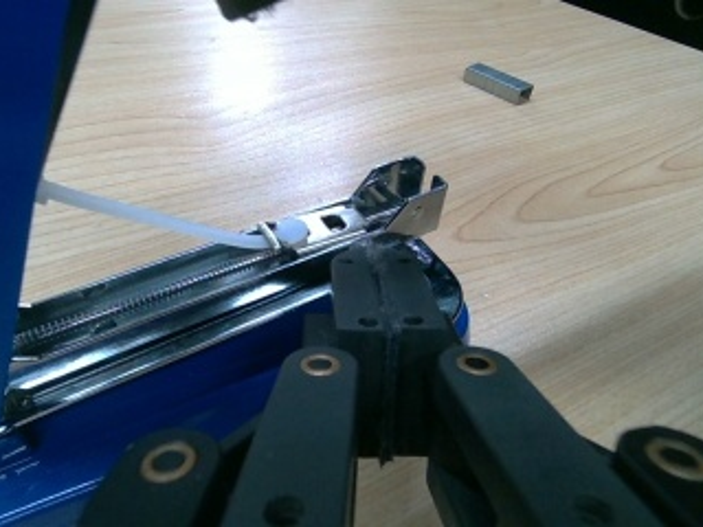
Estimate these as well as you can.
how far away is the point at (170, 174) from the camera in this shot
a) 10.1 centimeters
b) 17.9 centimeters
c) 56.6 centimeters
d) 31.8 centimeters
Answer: b
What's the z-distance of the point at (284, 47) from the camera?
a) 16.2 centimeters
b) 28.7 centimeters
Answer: b
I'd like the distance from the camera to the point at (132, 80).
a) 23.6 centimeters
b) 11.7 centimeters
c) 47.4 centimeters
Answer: a
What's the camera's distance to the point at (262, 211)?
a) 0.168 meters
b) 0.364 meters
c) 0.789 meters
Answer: a
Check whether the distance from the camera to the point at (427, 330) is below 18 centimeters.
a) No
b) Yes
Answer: b
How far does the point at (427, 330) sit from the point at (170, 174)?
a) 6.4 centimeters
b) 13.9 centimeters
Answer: b
